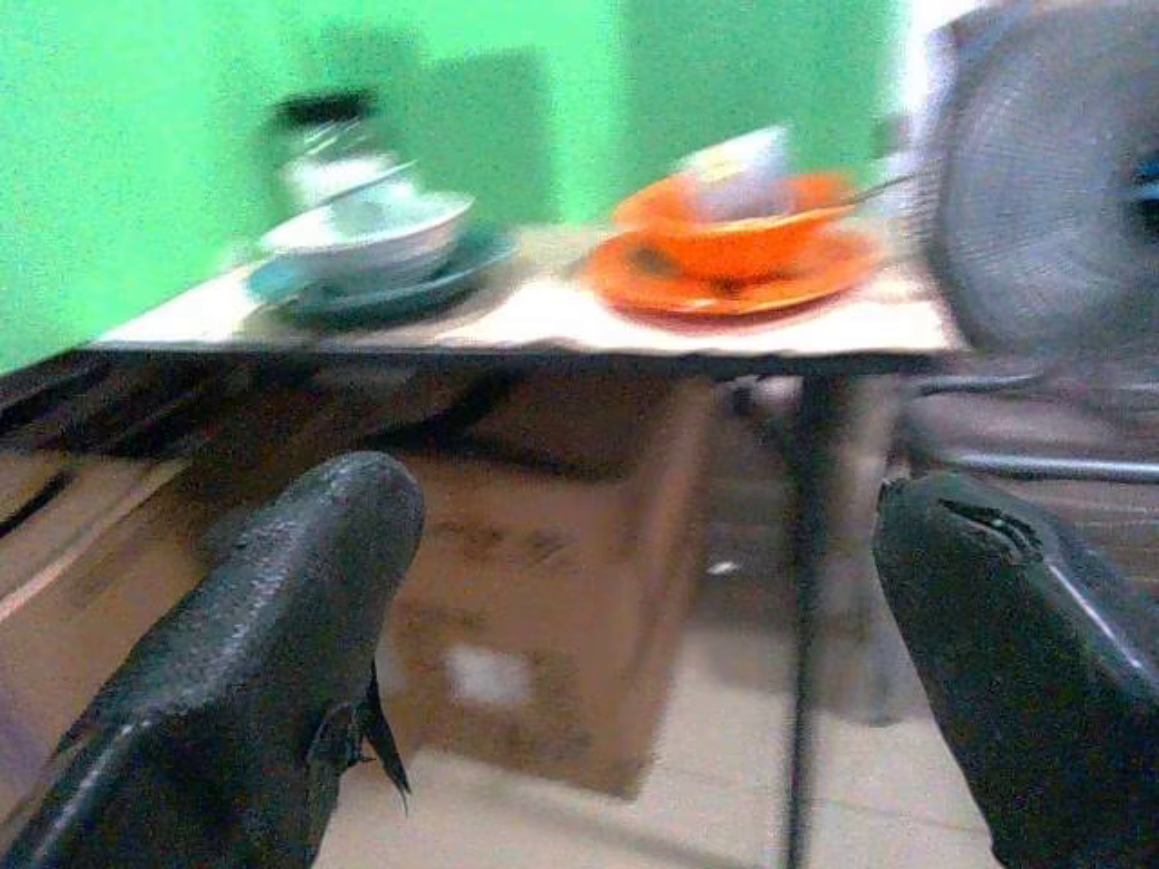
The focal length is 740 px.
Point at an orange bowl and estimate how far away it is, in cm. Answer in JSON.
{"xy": [754, 248], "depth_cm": 52.3}
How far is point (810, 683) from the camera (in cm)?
66.4
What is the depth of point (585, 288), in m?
0.58
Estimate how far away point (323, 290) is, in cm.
55.5
